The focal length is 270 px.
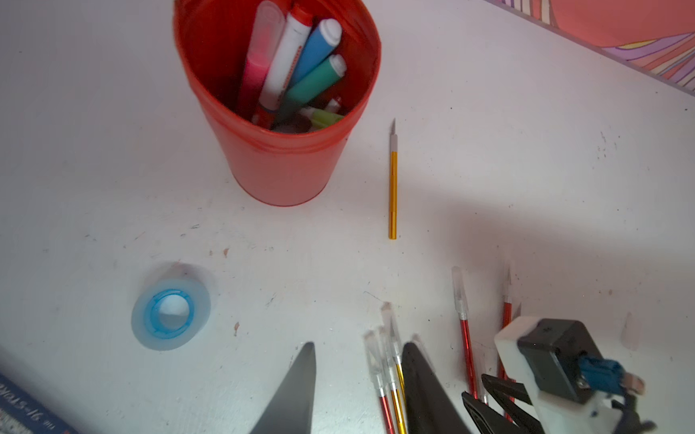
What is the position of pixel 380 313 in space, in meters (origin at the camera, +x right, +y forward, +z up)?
(0.034, 0.273, -0.090)

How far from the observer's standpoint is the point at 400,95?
1.063 ft

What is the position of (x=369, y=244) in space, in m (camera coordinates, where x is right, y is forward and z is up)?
(0.024, 0.282, -0.026)

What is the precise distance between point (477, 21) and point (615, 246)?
0.363 meters

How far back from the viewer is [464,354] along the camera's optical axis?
0.287 metres

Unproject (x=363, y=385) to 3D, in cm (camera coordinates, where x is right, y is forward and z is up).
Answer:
(1.6, 25.8, -14.8)

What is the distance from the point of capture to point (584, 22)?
43.4 centimetres

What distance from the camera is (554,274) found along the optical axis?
0.333m

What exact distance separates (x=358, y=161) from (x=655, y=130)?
546 mm

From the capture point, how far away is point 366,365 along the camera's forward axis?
0.262 metres

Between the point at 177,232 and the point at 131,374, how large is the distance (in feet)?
0.349

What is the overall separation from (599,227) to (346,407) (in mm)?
404

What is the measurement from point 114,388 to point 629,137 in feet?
2.342

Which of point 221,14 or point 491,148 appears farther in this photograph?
point 491,148

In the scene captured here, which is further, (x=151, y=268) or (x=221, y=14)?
(x=151, y=268)

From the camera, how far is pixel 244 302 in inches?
9.71

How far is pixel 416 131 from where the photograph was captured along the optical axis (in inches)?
12.59

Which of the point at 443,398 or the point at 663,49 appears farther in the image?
the point at 663,49

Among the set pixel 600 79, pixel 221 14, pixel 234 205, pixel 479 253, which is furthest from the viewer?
pixel 600 79

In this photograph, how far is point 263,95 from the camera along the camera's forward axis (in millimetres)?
194

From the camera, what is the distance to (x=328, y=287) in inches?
10.44

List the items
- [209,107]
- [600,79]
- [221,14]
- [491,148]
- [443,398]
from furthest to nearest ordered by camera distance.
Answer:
[600,79] > [491,148] > [221,14] > [209,107] > [443,398]

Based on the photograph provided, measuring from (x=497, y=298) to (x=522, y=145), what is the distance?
0.654ft
